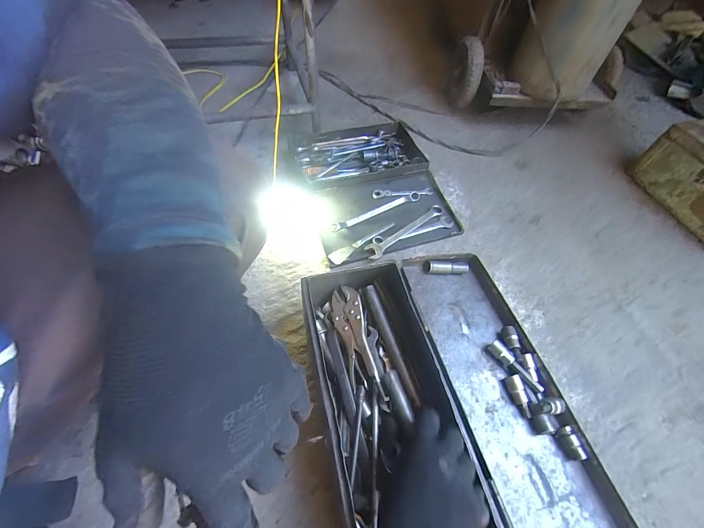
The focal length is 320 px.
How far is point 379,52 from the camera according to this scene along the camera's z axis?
123.6 cm

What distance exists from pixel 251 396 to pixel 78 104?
0.190 meters

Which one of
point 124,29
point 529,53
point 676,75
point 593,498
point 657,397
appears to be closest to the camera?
point 124,29

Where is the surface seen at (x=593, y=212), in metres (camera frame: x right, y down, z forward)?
(0.621, -0.131, 0.811)

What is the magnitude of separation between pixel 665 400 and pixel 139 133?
32.50 inches

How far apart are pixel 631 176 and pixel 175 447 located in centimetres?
120.3

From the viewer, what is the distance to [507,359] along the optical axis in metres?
0.461

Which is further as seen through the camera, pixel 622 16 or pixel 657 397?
pixel 622 16

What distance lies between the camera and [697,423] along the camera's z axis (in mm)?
534

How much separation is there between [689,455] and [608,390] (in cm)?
13.3

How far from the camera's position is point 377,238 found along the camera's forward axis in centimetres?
71.6

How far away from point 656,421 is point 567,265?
1.030ft

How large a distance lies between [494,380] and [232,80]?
1308mm

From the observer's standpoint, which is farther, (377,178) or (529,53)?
(529,53)

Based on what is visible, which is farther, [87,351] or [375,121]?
[375,121]

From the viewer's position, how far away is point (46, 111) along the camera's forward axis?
18.6 cm

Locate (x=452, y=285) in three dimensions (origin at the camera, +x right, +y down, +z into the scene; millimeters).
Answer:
(174, 37, 548)

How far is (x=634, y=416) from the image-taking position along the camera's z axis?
0.533 meters

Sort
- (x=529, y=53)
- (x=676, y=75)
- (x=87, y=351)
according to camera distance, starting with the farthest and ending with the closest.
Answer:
(x=676, y=75) → (x=529, y=53) → (x=87, y=351)

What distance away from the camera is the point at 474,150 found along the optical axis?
935 millimetres

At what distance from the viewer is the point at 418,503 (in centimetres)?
28.4

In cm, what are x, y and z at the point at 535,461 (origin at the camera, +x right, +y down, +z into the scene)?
(23.4, 25.1, 40.2)

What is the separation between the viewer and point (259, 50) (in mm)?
1120
